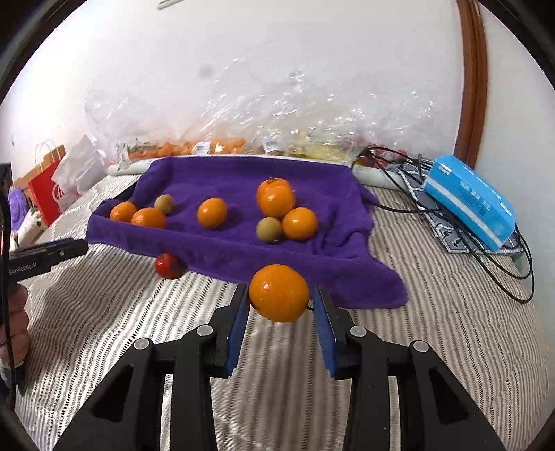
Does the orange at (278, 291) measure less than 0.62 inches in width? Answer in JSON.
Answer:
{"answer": false}
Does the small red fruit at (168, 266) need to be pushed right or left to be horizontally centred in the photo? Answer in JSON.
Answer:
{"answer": "right"}
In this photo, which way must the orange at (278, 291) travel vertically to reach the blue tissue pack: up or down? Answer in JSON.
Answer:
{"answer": "up"}
